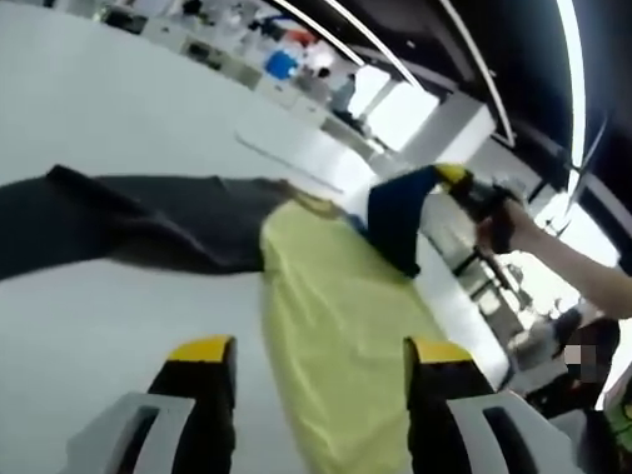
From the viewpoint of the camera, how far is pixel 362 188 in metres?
0.81

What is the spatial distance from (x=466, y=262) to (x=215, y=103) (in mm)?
1084

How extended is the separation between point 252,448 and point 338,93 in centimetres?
487.0

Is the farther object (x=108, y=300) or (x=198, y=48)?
(x=198, y=48)

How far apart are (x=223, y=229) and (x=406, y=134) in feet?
17.11

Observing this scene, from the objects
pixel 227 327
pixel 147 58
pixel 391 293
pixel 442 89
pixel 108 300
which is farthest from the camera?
pixel 442 89

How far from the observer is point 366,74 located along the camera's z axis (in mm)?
5483

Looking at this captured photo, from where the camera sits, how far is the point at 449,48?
2.78 metres

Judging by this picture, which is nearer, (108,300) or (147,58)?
(108,300)

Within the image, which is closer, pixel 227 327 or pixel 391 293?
pixel 227 327

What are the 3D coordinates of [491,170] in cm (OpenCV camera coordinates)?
(319.6, -118.5, 399.0)

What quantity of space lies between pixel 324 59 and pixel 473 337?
6.50m

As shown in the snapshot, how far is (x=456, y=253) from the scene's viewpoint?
2132mm

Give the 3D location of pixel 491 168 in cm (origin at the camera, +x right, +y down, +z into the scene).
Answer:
(321.1, -123.7, 400.0)

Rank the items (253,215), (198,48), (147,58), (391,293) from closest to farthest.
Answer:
(253,215) < (391,293) < (147,58) < (198,48)

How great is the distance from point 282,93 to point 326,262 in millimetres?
2240

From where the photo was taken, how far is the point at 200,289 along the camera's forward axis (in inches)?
7.68

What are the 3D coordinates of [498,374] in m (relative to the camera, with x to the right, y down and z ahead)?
(0.431, 0.332, 0.459)

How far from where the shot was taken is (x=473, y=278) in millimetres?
1942

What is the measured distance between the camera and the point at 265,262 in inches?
10.16

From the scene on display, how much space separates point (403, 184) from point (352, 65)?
21.730ft

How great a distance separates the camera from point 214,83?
669mm

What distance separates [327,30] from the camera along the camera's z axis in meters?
4.77
